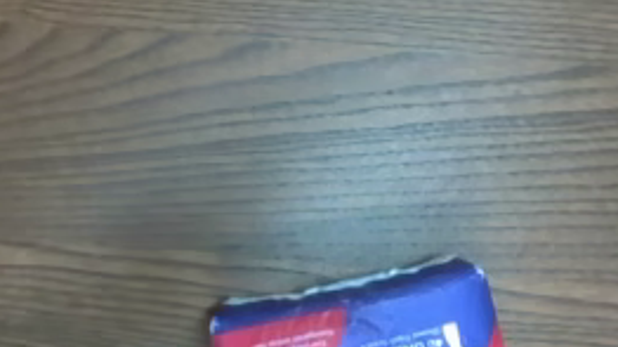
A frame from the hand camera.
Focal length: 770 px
From where the picture was taken, the spot at pixel (541,298) is about 42.3 cm away.
Going straight from the spot at pixel (612,244) to the spot at pixel (248,237) covers 19.7 cm.
From the lens, the spot at pixel (369,284) is about 38.1 cm away.
The camera sees the spot at pixel (192,24) at a depth of 42.5 cm.
From the lens, the spot at pixel (612,244) is about 42.8 cm away.
